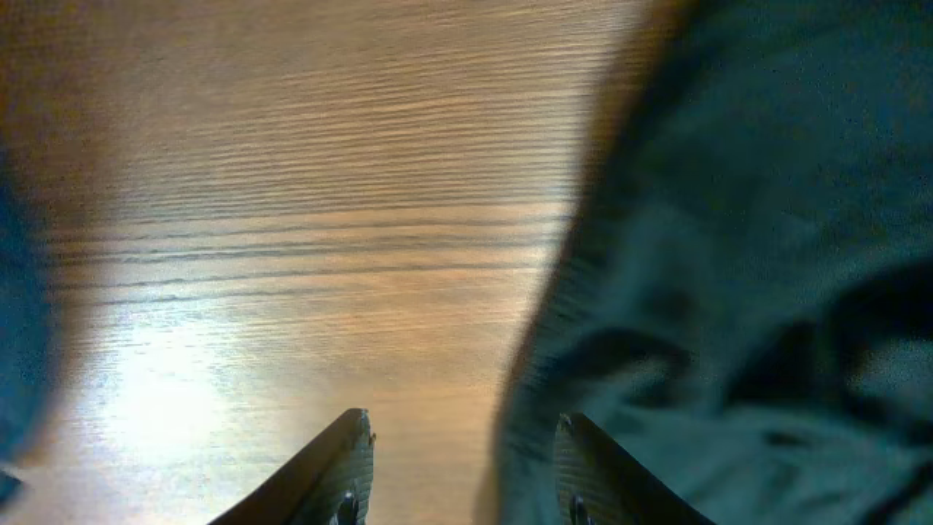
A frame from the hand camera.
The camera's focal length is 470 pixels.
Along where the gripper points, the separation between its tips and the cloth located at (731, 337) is 8.9 cm.
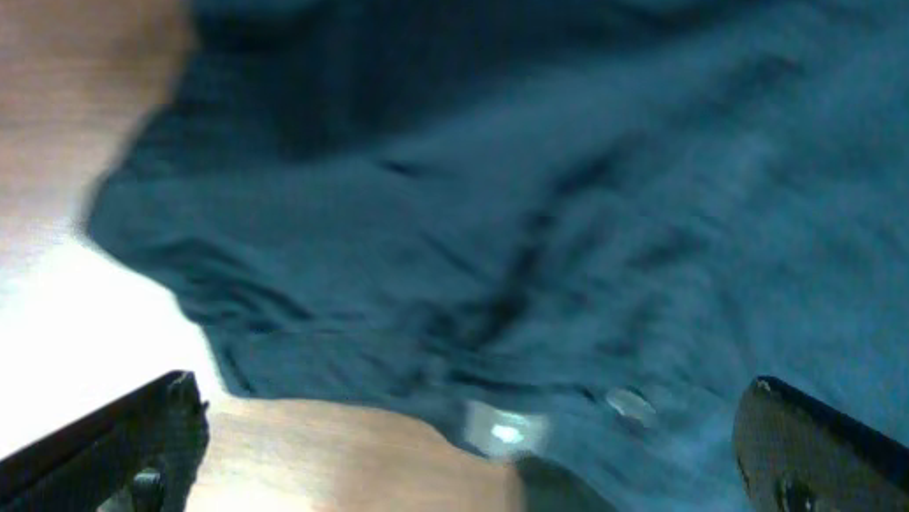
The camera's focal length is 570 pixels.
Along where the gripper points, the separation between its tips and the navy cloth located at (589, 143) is 17.0 cm.
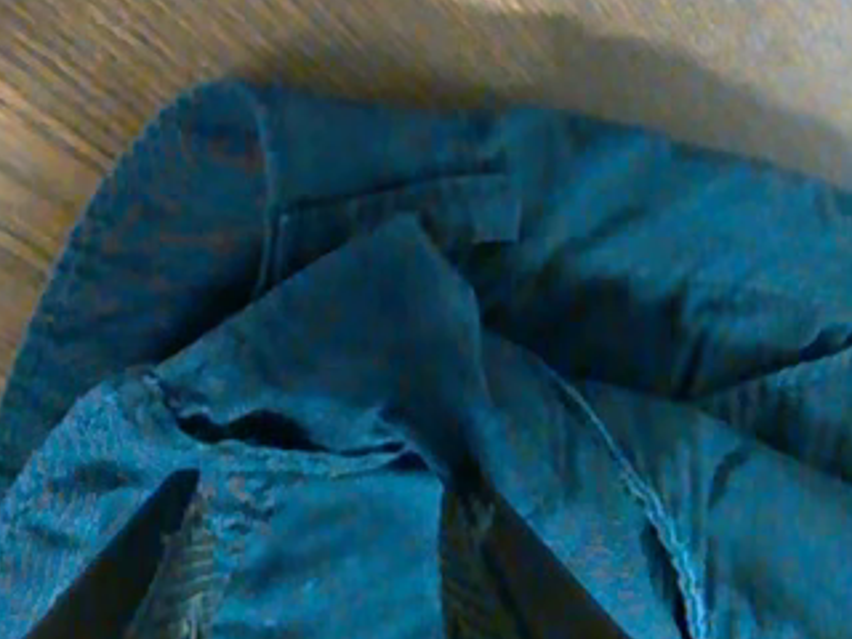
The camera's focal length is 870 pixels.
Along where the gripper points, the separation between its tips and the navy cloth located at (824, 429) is 11.4 cm.
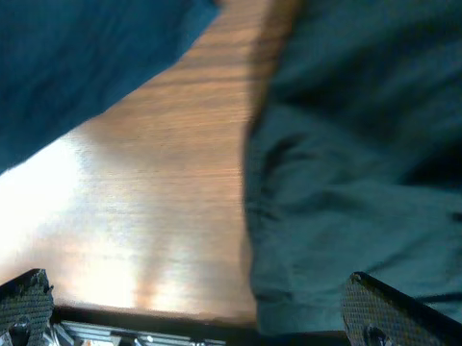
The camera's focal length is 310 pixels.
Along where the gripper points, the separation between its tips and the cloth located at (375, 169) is 8.3 cm.
